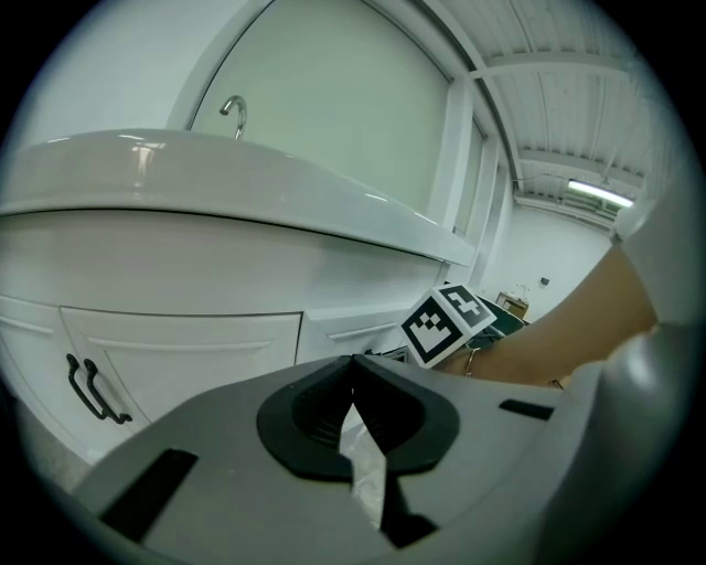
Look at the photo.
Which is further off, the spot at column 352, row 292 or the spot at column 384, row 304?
spot at column 384, row 304
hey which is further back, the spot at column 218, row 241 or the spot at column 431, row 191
spot at column 431, row 191
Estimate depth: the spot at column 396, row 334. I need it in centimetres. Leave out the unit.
31.4
